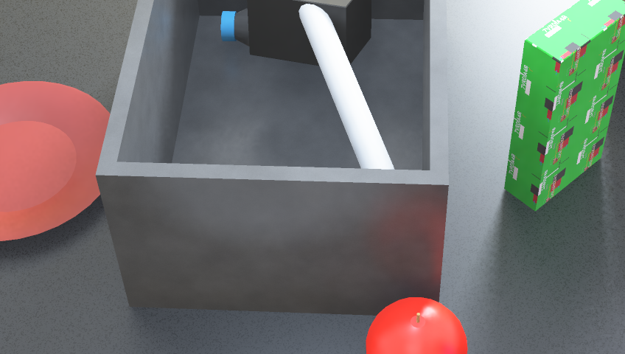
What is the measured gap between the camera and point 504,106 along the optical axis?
115.0 cm

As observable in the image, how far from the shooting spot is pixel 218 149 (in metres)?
1.12

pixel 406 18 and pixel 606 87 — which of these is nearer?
pixel 606 87

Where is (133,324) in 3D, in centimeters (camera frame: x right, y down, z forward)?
(-15.0, 12.4, 99.8)

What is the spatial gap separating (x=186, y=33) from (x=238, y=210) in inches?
12.63

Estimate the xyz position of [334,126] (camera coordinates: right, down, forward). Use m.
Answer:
(0.021, -0.048, 1.136)

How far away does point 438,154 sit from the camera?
88.4cm

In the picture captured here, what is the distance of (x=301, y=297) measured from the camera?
984mm

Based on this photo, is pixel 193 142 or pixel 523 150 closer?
pixel 523 150

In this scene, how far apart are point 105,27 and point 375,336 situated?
1.660 feet

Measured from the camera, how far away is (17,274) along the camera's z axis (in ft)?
3.40

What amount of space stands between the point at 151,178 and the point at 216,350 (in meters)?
0.18

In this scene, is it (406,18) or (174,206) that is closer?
(174,206)

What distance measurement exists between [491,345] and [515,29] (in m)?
0.38

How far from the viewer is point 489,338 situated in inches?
38.52

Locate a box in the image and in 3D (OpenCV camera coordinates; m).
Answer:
(564, 99), at (0.205, -0.063, 0.970)

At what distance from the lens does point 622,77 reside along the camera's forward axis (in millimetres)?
1170

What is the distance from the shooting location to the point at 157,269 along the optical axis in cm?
96.7
